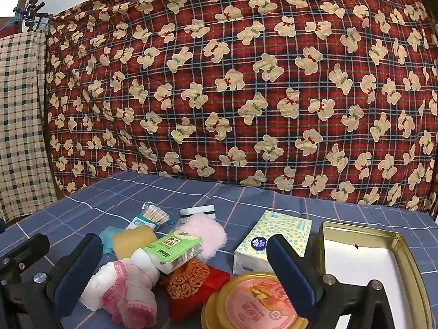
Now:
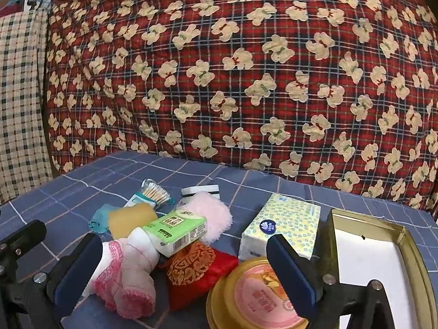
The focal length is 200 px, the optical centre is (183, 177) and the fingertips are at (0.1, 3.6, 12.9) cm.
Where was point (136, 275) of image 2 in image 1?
[139, 291]
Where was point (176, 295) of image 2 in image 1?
[175, 307]
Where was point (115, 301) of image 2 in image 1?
[120, 314]
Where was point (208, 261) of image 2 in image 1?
[202, 277]
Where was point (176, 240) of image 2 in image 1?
[174, 259]
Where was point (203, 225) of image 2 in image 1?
[199, 245]
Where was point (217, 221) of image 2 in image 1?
[212, 240]
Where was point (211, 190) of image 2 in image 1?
[207, 211]
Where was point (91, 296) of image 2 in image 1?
[98, 311]
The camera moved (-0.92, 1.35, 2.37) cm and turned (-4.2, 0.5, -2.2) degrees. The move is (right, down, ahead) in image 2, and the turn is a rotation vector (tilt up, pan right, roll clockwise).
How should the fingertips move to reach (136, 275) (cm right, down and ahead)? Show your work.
In image 1: (139, 291)
Lens distortion: too large to triangulate
Estimated depth ≈ 17.3 cm
Right of the camera ≈ -4.6 cm
Down from the camera ≈ 9.4 cm
From the fingertips = (right, down, depth) - fingertips = (-4.6, 9.4, 17.3) - (0.1, 3.6, 12.9) = (-4.7, 5.8, 4.4) cm
Between the fingers? no
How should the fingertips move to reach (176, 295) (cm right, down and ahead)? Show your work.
In image 1: (175, 307)
Lens distortion: too large to triangulate
Estimated depth ≈ 17.7 cm
Right of the camera ≈ -0.7 cm
Down from the camera ≈ 11.8 cm
From the fingertips = (right, down, depth) - fingertips = (-0.7, 11.8, 17.7) - (0.1, 3.6, 12.9) = (-0.8, 8.2, 4.8) cm
Between the fingers? no
